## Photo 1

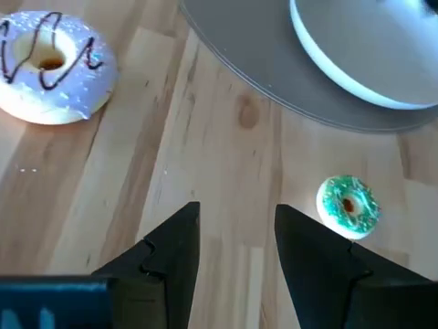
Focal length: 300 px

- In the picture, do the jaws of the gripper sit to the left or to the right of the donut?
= right
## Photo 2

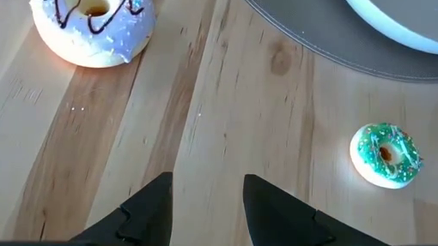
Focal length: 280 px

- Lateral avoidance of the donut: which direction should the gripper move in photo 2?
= left
